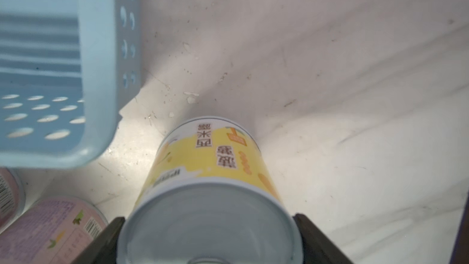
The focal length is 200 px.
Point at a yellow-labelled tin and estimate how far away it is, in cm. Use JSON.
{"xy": [209, 160], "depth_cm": 8.3}
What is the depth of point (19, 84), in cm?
14.2
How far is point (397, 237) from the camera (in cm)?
19.1
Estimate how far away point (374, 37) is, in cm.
14.7
